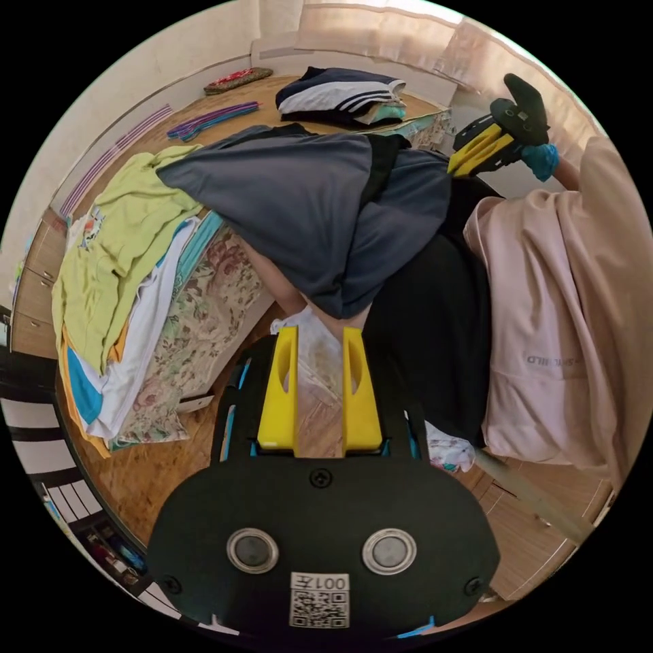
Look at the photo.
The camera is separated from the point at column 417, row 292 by 0.159 meters.
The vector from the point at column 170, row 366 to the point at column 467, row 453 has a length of 0.592 meters.
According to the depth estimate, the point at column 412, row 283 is 0.161 meters from the camera.
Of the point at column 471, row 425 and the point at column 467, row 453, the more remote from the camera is the point at column 467, row 453.
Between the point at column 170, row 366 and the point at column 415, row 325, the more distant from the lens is the point at column 170, row 366.
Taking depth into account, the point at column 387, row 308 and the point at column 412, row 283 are 0.033 meters apart.
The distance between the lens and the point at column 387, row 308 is 0.171 meters.
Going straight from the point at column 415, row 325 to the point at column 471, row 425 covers 0.124 meters.
